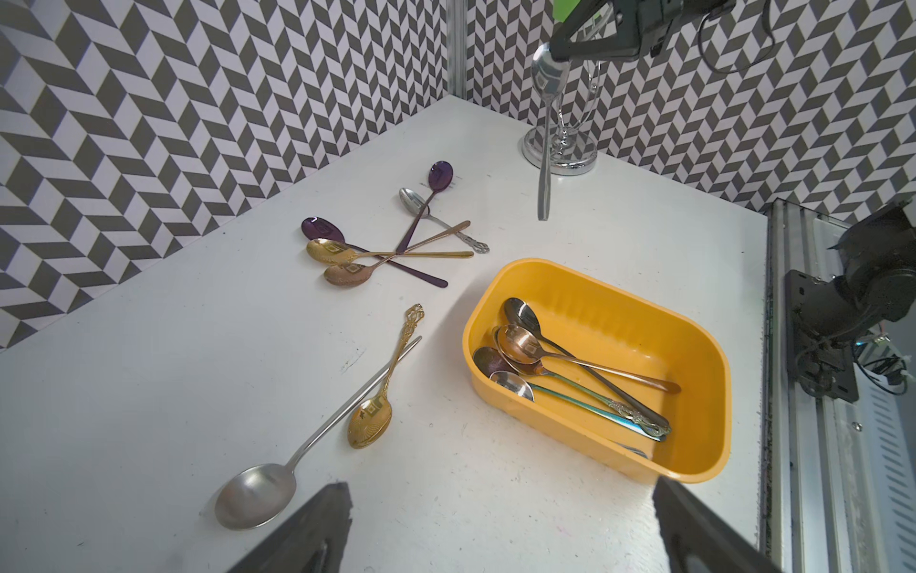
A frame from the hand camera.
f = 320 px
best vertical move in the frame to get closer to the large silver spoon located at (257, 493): down
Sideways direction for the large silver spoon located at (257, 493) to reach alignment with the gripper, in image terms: right.
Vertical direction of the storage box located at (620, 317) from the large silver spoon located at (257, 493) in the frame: up
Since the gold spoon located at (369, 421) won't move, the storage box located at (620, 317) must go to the left in the image to meet it.
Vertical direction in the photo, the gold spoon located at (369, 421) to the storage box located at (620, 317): up.
